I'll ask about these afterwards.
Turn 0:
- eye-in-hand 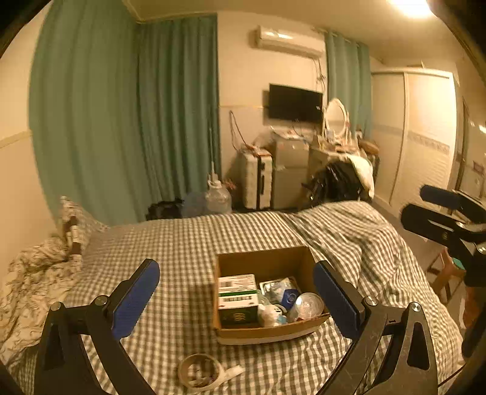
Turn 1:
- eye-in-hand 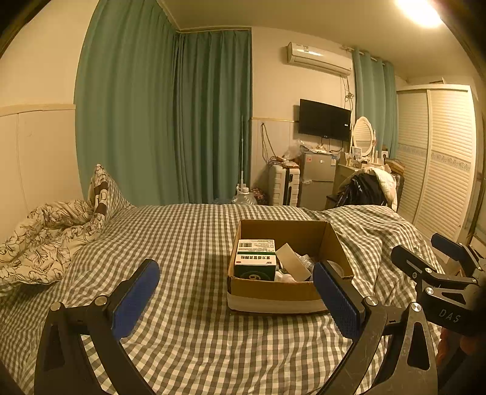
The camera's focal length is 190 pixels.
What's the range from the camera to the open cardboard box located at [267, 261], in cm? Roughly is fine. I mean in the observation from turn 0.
I'd say 43 centimetres.
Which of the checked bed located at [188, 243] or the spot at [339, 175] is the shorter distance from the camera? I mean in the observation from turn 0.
Going with the checked bed located at [188, 243].
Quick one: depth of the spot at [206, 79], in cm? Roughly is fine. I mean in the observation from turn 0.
The spot at [206, 79] sits about 175 centimetres away.
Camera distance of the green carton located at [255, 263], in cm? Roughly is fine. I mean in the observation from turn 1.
Its depth is about 32 centimetres.
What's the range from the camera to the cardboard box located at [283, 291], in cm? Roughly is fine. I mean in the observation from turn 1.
I'd say 27 centimetres.
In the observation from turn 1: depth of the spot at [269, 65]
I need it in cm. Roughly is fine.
178 centimetres.
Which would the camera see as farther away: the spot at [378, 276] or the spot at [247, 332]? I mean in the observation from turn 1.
I think the spot at [378, 276].
